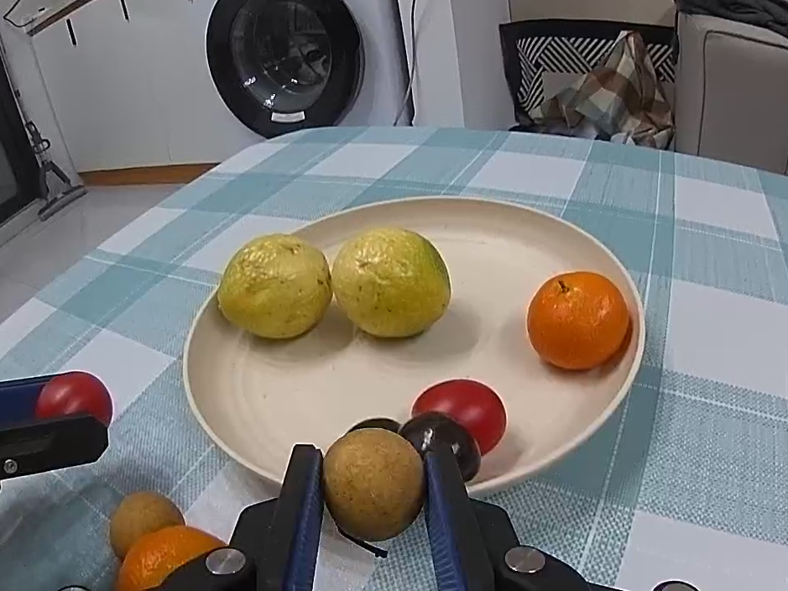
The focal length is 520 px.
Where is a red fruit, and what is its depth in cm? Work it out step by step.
Pixel: (465, 400)
Edge pixels: (429, 389), (504, 431)
Size in pixels = sqrt((504 - 429)^2 + (431 - 389)^2) = 86 px
Physical size ≈ 2.9 cm
Distance from the camera = focal length * physical size / size in pixels = 520 * 2.9 / 86 = 17.5 cm
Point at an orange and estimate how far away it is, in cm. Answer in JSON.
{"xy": [577, 313], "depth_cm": 18.1}
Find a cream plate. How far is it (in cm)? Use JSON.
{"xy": [260, 396], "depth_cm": 21.9}
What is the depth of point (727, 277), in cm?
23.1
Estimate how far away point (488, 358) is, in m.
0.214
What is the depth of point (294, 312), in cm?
22.2
